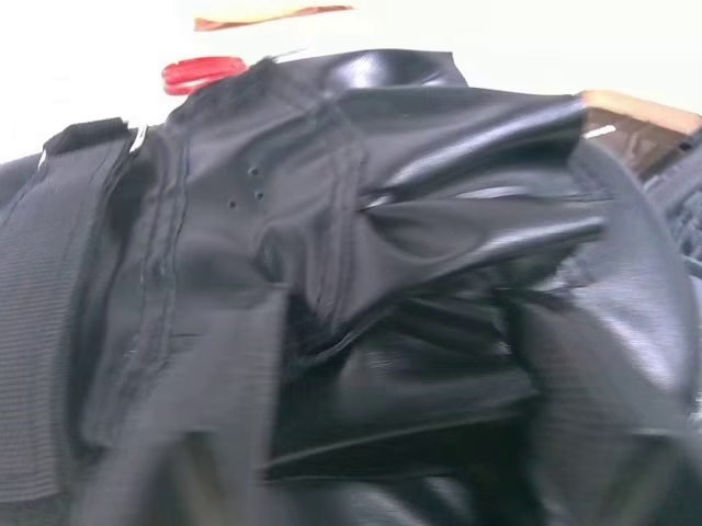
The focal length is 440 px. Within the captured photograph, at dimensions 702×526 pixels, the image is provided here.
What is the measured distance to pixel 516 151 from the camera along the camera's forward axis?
9.8cm

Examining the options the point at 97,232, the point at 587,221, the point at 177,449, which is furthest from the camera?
the point at 97,232

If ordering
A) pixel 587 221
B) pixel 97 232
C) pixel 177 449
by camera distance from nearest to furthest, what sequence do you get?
pixel 177 449, pixel 587 221, pixel 97 232

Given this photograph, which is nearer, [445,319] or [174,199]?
[445,319]

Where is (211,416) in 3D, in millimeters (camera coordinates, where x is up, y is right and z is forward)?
(-20, -19, 57)

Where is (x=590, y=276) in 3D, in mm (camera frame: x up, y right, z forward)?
(-3, 53, 95)

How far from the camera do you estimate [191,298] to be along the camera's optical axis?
9.8cm

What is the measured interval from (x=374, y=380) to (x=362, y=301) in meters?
0.016

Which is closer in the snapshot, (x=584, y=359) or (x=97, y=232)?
(x=584, y=359)

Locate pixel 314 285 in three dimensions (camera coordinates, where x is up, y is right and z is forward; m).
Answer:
(-0.005, -0.008, 0.093)

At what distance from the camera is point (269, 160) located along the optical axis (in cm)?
11.9

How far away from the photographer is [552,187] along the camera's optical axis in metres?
0.100

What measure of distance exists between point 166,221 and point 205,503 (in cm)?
7.6

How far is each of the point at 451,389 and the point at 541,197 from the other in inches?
1.82

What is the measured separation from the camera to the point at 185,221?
0.111 metres

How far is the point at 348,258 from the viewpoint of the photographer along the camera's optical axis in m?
0.092

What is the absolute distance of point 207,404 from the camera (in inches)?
2.29

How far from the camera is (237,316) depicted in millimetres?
70

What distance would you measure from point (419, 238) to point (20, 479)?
8.3 cm

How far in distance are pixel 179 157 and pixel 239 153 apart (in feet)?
0.064

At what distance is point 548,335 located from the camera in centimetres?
7.3

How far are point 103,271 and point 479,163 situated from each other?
92mm

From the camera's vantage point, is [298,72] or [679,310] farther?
[298,72]
